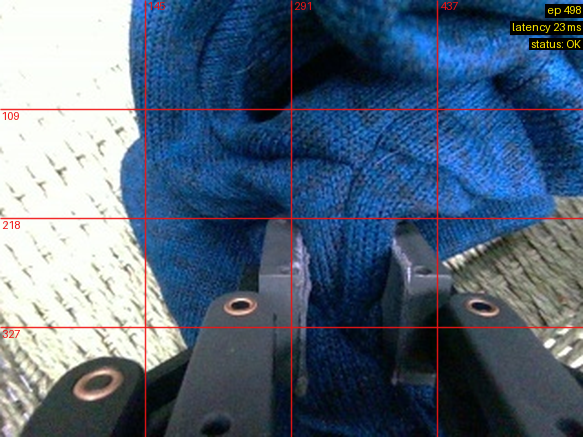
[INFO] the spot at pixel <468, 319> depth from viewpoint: 6.8 centimetres
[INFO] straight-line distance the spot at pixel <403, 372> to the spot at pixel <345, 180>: 4.2 centimetres
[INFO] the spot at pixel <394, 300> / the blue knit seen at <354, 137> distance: 3.6 centimetres
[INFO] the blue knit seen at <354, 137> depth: 8.5 centimetres
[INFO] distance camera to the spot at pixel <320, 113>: 8.6 centimetres
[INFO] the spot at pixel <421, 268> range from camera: 7.6 centimetres
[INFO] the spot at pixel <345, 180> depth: 8.6 centimetres
